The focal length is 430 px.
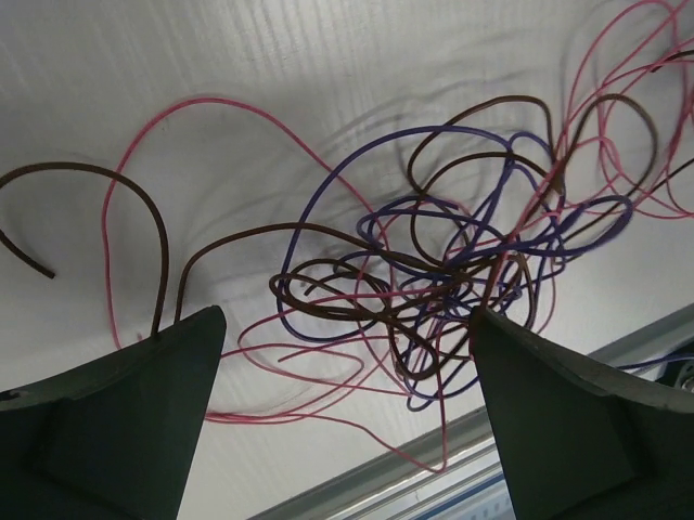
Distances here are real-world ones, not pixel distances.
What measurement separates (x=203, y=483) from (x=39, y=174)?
6.53 inches

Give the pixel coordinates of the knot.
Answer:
(455,271)

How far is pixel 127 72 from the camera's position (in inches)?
4.26

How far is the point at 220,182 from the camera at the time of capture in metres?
0.132

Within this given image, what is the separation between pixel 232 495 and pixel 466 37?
9.38 inches

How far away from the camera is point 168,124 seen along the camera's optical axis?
4.66 inches

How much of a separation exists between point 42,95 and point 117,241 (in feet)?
0.145

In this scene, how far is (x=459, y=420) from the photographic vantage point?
26.4 cm

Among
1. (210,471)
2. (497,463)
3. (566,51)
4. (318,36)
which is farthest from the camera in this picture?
(497,463)

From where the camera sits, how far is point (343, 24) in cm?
11.8

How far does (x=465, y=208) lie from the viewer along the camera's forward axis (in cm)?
16.9

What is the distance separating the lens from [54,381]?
83mm

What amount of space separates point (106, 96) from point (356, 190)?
0.262 feet

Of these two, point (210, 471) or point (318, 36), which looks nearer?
point (318, 36)

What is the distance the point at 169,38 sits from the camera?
107 mm

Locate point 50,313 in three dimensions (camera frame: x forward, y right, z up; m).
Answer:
(0.138, -0.093, -0.014)

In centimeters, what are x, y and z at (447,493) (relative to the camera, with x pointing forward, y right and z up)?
(31.1, 8.7, -16.8)

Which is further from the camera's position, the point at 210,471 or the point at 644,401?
the point at 210,471
